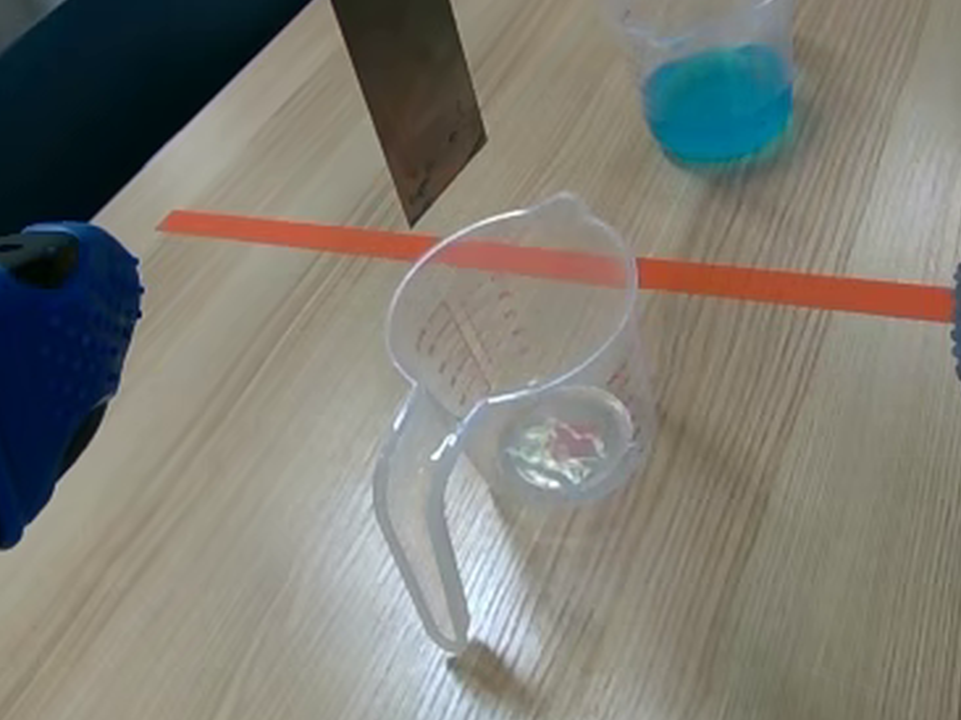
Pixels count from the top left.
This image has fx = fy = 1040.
**If the blue liquid drifted to the right in the image, would it gain clearance from the strip?**
no

**If someone who confuses left with right were asked to point at the object on the right here, which would they point at, the strip or the blue liquid?**
the blue liquid

